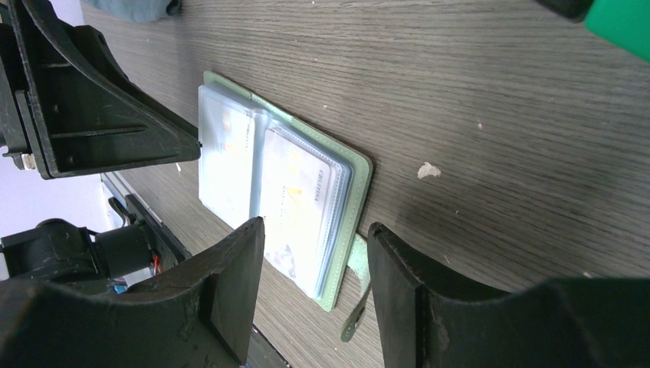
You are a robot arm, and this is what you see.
the small white crumb at x=427, y=170 left-right relation to gripper = Right
lateral gap from the jaws to the white credit card at x=294, y=170 = Left 1 cm
the white credit card at x=294, y=170 forward offset from fingertips along the gripper's axis = 4 cm
the small white crumb at x=427, y=170 approach-axis distance ahead of gripper = 1 cm
